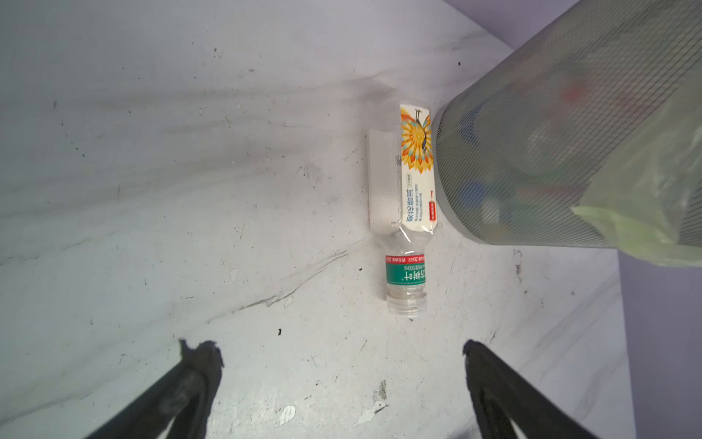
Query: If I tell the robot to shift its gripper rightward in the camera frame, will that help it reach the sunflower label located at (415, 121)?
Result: yes
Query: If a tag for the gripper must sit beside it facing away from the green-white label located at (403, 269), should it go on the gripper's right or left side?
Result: left
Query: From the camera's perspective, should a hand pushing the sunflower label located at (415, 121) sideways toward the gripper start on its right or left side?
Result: right
